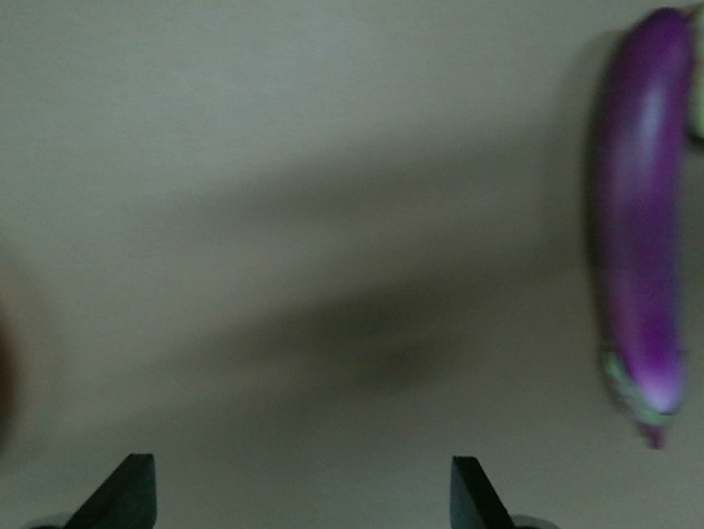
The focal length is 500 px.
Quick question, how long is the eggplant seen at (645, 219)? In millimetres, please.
Approximately 224 millimetres.
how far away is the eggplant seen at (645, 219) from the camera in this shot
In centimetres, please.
About 25.0 centimetres.
